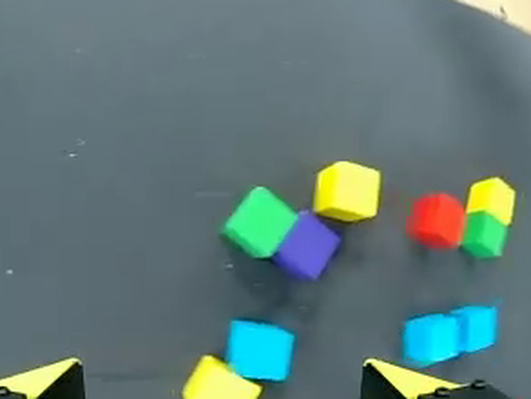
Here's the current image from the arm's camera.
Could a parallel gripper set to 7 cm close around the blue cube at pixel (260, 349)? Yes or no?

Yes.

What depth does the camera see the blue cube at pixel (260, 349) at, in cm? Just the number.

21.2

